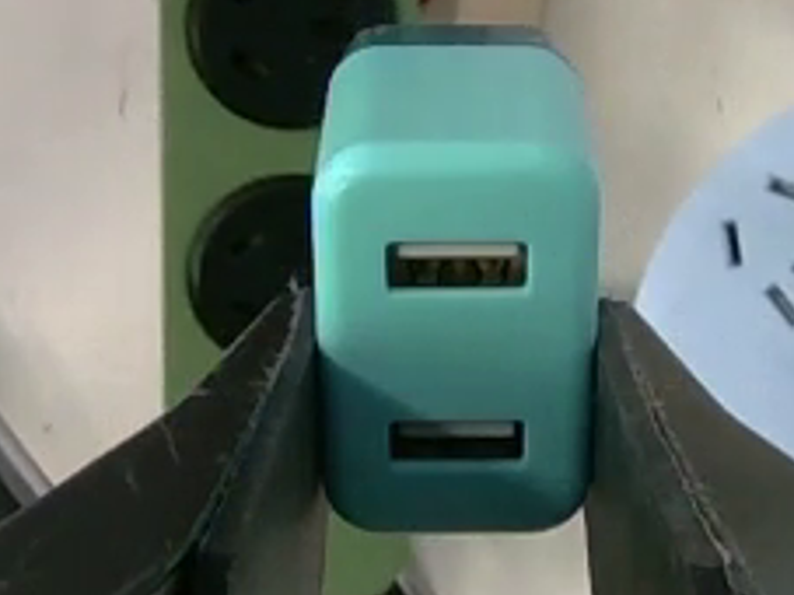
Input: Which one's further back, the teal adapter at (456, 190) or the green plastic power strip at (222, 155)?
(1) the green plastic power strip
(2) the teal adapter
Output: 1
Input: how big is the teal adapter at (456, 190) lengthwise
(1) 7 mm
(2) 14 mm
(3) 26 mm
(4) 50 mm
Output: 4
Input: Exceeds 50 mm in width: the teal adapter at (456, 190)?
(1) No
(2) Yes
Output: 1
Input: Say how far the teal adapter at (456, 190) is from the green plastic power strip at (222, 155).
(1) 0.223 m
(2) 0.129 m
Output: 2
